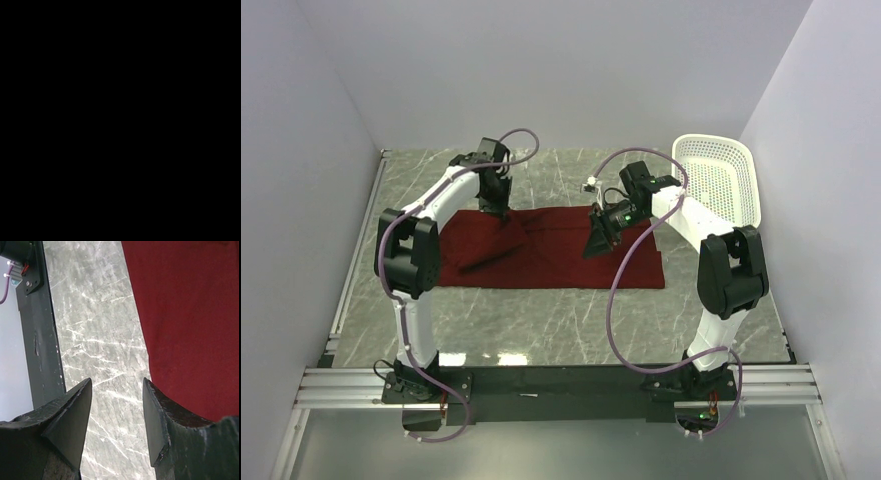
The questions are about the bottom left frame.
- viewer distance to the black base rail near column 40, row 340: 43.7 centimeters.
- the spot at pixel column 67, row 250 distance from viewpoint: 39.1 centimeters.
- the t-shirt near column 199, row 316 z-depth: 23.0 centimeters.
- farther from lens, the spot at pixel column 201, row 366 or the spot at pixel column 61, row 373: The spot at pixel column 61, row 373.
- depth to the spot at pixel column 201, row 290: 22.9 centimeters.
